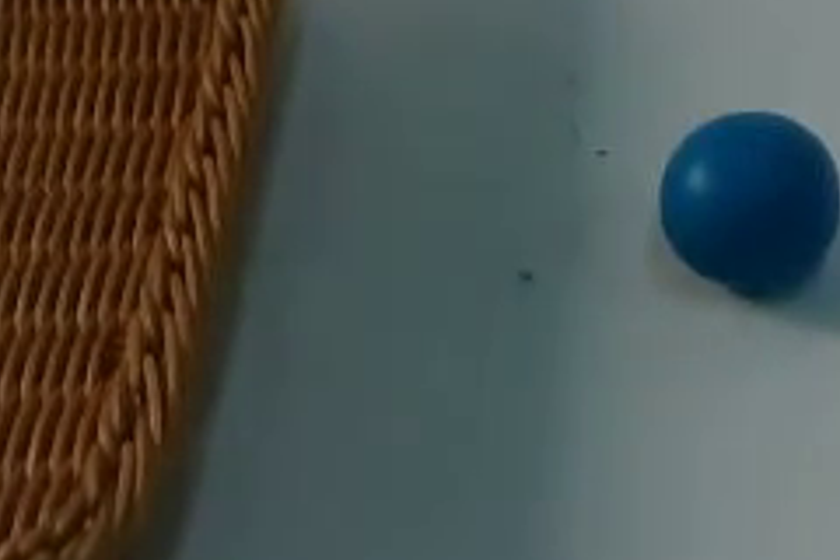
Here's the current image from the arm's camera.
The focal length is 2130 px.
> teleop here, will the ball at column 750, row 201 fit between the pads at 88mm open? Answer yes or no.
yes
